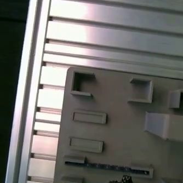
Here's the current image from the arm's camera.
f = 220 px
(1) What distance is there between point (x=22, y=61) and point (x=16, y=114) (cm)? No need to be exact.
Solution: 9 centimeters
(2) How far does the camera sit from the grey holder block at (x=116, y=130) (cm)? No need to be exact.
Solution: 36 centimeters
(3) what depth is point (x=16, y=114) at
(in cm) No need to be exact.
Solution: 38 centimeters
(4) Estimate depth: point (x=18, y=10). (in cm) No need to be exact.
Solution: 123 centimeters
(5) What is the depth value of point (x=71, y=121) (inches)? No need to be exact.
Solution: 14 inches
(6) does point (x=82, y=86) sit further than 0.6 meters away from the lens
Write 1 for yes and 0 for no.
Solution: 0
